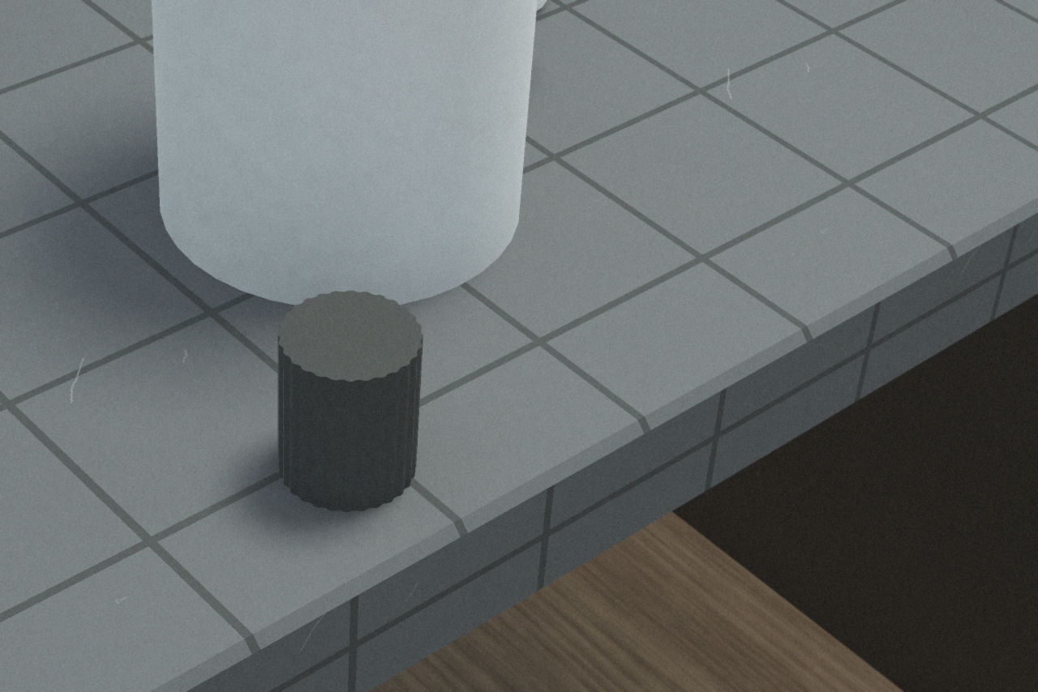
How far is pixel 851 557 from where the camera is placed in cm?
129.1

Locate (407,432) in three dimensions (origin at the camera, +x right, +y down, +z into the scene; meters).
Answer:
(-0.019, 0.015, 0.382)

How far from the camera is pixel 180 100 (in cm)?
41.6

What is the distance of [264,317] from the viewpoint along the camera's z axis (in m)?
0.42

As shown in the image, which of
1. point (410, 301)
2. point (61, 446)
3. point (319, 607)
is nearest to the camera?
point (319, 607)

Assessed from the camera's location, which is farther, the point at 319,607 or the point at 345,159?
the point at 345,159

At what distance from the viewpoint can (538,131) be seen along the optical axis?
48.1cm

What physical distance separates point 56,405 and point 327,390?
0.06 meters

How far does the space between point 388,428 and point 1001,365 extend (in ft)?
2.66

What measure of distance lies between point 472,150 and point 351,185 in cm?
2.4

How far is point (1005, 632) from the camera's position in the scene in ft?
3.99

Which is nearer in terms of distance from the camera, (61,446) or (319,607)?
(319,607)

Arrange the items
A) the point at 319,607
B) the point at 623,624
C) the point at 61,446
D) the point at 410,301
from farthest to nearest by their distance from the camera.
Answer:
the point at 623,624
the point at 410,301
the point at 61,446
the point at 319,607

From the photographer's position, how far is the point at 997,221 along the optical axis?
1.532 feet

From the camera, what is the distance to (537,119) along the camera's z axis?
0.48 m

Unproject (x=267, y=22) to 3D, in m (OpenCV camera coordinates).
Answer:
(-0.044, -0.057, 0.390)

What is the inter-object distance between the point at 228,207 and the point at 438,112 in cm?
4.6

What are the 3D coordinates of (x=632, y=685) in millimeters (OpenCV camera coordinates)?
(66, 197, 1292)

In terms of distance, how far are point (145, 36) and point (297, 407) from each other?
0.16 meters

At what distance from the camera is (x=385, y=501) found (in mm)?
387

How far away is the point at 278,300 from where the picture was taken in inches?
16.87
